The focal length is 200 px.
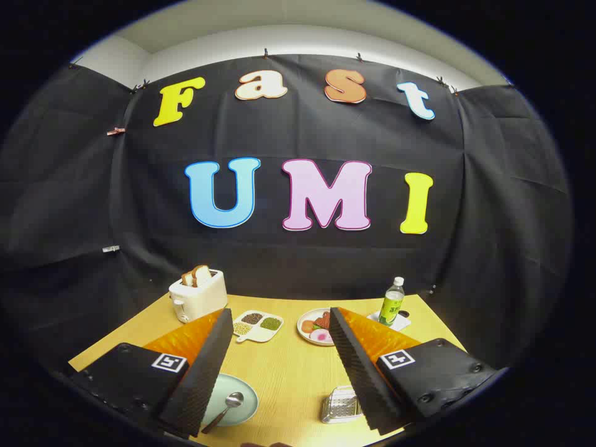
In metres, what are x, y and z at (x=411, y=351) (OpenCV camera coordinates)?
(0.056, 0.067, 0.065)

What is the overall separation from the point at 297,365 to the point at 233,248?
599 millimetres

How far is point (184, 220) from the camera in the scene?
82.2 cm

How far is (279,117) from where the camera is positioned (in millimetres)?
751

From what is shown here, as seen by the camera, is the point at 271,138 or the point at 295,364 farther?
the point at 271,138

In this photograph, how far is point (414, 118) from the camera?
741 millimetres

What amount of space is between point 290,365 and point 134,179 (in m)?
1.161

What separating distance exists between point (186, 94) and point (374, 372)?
4.035 ft

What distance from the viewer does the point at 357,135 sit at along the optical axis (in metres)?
0.763

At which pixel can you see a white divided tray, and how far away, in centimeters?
(258, 325), 58.2 centimeters

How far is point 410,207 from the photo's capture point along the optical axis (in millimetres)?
804

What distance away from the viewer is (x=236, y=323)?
22.86 inches

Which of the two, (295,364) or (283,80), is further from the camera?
(283,80)

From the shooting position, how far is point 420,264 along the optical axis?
0.842 metres

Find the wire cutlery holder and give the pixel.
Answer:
[341,405]

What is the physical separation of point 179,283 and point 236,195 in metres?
0.457

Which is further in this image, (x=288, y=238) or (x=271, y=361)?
(x=288, y=238)

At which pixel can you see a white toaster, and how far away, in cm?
(197,295), 54.2 cm

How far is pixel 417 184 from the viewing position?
2.587 ft

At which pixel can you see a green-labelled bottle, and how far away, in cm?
[392,303], 52.5 cm

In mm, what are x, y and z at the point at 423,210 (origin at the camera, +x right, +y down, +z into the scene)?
(577, -75, 804)

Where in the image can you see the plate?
(243, 400)
